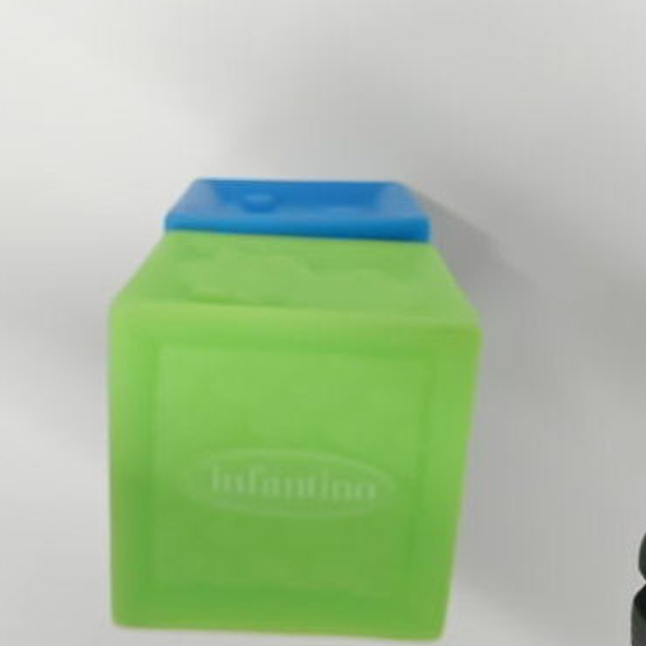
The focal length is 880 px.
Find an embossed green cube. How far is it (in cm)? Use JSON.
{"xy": [296, 374], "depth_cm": 12.7}
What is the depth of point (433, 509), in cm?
13.2
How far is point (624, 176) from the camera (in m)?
0.223
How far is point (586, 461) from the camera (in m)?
0.246
